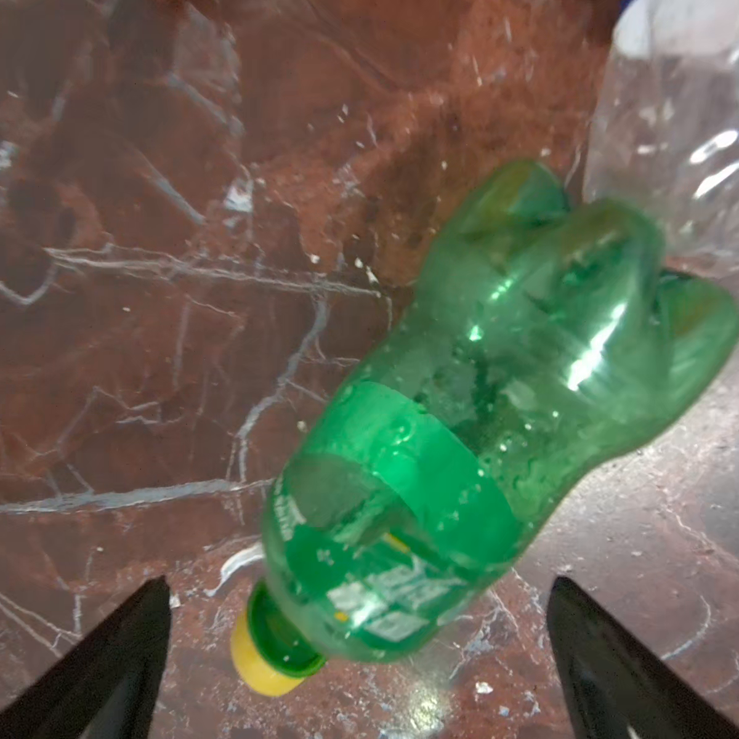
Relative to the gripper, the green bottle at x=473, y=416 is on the right.
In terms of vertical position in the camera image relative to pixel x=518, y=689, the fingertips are further up.
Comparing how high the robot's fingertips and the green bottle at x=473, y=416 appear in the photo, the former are lower.
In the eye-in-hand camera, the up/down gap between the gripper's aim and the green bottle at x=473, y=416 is 0.04 m up.
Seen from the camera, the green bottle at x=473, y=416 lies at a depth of 0.08 m.
